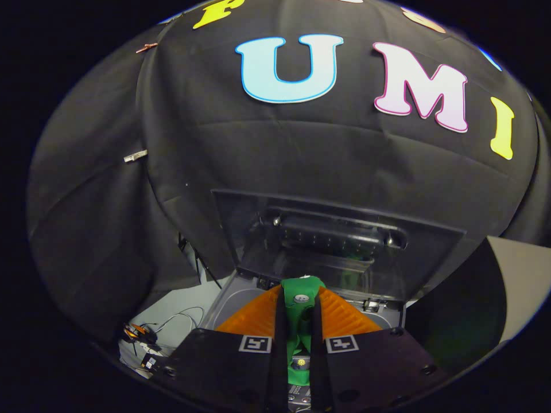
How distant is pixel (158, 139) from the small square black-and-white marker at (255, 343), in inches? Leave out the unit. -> 34.0
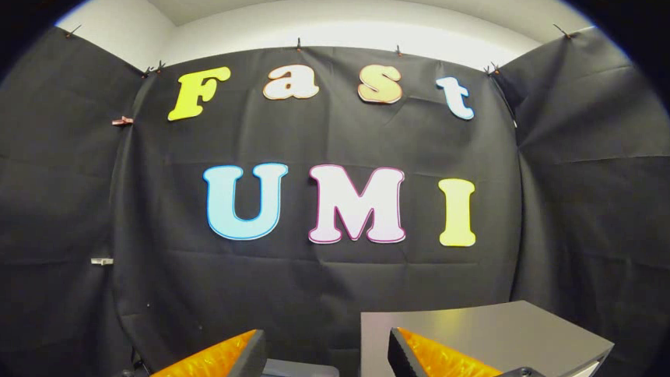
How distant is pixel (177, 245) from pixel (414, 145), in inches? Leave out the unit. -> 40.6
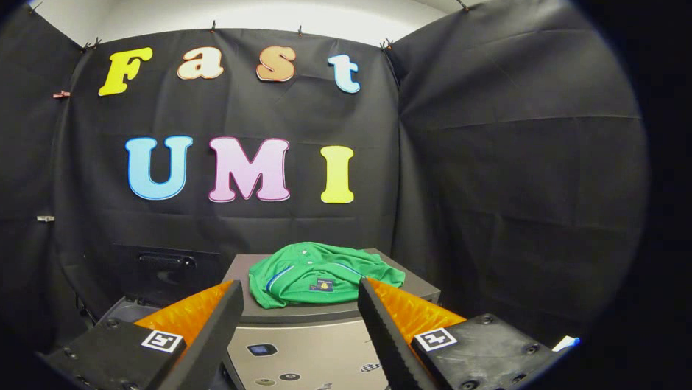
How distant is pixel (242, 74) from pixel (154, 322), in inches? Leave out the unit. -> 47.0
